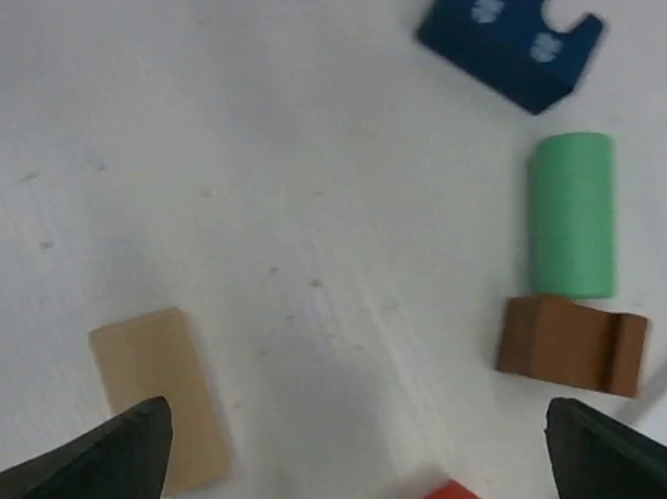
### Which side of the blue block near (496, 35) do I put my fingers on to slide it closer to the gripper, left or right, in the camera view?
right

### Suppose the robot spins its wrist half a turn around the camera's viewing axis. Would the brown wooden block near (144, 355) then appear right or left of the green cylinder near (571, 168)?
right

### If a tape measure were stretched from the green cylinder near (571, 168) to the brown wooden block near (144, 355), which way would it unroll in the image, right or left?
left

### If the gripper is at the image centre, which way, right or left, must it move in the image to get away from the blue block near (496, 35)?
left

